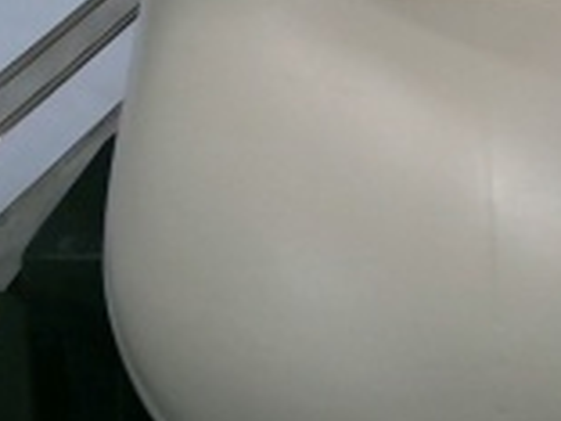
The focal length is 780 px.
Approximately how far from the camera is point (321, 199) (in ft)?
0.204

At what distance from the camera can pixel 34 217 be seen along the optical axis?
0.808ft

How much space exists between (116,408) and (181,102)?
32 mm

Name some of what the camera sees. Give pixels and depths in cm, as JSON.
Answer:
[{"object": "cream pump bottle", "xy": [451, 196], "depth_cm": 6.1}]

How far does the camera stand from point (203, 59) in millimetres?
70

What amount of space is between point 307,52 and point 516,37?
0.018 metres

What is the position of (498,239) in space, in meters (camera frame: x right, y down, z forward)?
(0.017, 0.002, 0.060)

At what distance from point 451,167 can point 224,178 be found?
1.9 cm

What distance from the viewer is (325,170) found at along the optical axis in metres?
0.063

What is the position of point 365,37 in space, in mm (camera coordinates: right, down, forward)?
(7, -15, 67)

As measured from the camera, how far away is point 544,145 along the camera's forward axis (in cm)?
6.2

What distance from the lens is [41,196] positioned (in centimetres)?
24.8

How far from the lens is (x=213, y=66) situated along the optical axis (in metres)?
0.069

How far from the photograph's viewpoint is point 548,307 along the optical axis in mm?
59
